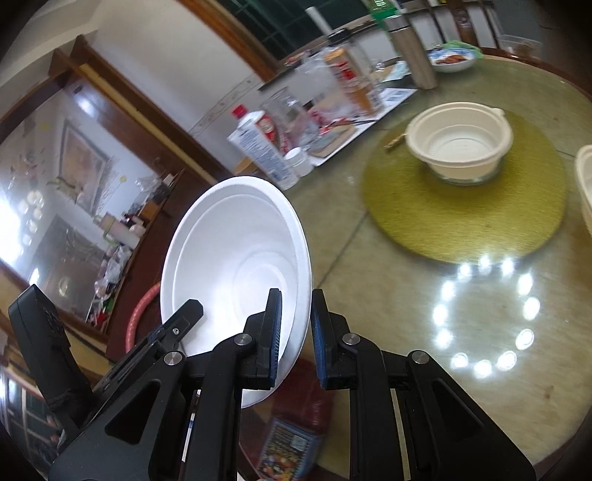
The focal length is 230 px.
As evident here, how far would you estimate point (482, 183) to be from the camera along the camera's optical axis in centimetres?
20.0

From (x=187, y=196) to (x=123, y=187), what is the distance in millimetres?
449

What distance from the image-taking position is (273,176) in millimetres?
430

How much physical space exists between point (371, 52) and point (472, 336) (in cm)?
166.0

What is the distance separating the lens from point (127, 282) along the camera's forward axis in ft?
2.978

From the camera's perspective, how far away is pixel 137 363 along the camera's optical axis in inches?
3.57

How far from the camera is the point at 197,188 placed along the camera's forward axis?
145.6 cm

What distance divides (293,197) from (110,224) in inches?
42.15

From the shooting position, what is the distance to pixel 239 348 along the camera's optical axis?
0.072 meters

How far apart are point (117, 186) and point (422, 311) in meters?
1.556

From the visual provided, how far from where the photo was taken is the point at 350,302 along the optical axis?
266mm

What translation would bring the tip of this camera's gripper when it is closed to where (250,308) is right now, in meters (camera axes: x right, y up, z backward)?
(-0.036, -0.017, -0.047)

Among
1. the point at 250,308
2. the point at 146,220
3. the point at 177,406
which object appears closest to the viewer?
the point at 177,406

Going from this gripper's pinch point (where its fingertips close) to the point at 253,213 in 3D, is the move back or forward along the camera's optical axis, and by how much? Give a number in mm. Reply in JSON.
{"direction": "forward", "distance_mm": 38}

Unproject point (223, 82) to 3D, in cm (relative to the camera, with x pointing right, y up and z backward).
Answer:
(-51.0, 116.3, -130.9)

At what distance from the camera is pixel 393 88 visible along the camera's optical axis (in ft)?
1.462

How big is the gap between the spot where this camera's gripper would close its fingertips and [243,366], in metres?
0.064

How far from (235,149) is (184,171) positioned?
55.7 centimetres

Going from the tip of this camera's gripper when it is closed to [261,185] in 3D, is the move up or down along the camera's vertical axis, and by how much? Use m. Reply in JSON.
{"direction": "up", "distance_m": 0.071}

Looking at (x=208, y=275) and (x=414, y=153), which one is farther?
(x=414, y=153)

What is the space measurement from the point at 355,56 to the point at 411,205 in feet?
1.237

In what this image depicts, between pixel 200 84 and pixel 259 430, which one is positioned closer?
pixel 259 430

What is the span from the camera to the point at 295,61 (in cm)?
114.9

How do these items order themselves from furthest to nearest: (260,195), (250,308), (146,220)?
(146,220)
(250,308)
(260,195)

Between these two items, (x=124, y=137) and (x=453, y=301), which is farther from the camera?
(x=124, y=137)

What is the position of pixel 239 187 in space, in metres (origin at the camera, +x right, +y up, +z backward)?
(-0.038, 0.039, -0.154)

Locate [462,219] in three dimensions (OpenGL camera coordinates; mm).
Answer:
(187, 25, -201)
